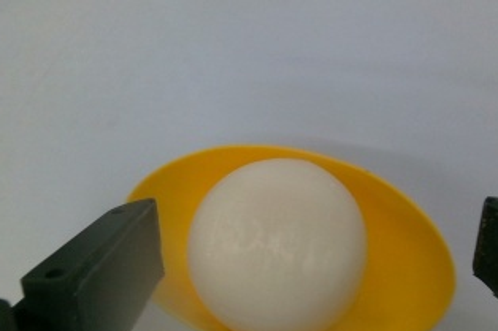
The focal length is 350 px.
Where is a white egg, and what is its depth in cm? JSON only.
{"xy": [276, 246], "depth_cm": 11.3}
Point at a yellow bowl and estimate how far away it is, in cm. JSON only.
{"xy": [405, 293], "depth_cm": 13.0}
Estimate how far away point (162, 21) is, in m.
0.275
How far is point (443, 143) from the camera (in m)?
0.187
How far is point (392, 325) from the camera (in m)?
0.128
